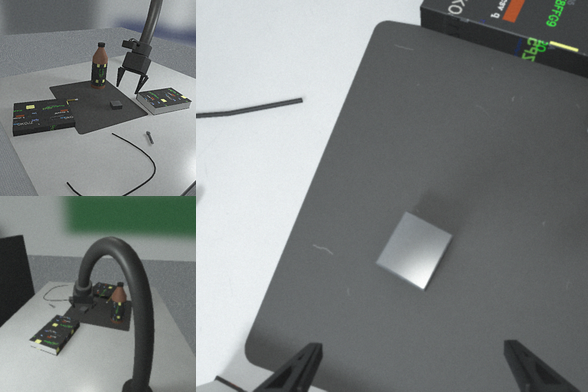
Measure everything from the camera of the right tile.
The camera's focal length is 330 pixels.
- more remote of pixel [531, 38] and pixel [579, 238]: Pixel [531, 38]
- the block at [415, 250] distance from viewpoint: 20 centimeters
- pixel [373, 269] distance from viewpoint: 22 centimeters
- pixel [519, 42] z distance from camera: 25 centimeters
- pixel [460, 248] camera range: 22 centimeters
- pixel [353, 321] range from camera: 21 centimeters
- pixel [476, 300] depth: 21 centimeters
